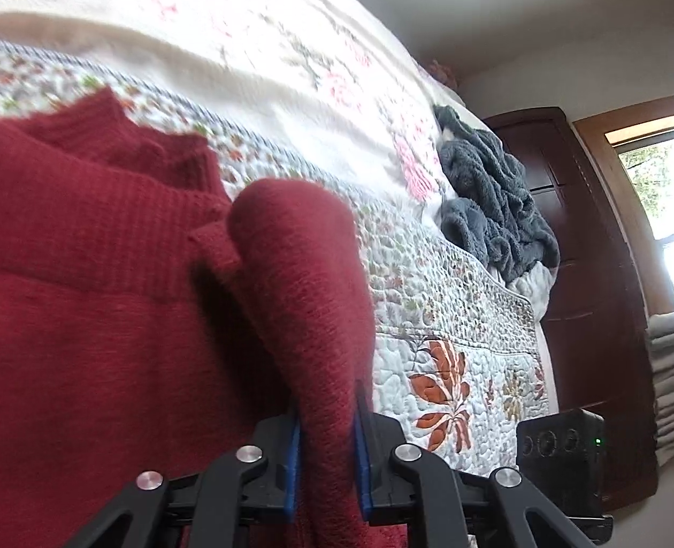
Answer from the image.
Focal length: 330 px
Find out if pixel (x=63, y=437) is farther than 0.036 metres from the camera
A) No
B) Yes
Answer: B)
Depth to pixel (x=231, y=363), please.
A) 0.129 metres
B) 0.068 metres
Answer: A)
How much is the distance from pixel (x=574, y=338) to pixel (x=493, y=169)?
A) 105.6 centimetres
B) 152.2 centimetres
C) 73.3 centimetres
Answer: C)
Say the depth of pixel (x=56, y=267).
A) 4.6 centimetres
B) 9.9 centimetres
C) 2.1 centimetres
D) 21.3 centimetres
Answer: B)
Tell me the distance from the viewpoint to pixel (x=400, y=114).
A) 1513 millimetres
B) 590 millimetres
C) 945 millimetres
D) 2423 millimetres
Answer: B)
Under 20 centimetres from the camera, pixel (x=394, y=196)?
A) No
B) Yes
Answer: A)
